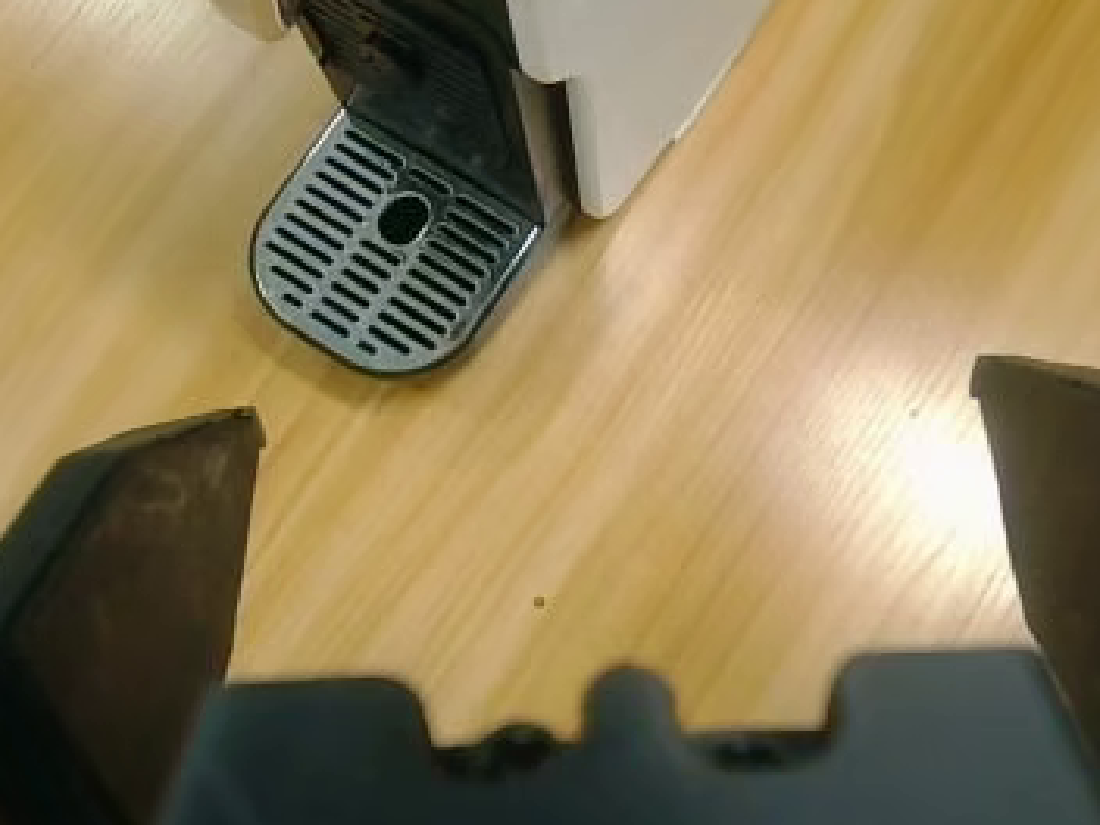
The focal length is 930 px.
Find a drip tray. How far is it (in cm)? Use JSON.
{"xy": [382, 260], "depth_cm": 31.3}
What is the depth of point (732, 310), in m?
0.334
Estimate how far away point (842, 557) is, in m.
0.318
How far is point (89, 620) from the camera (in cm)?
8.3
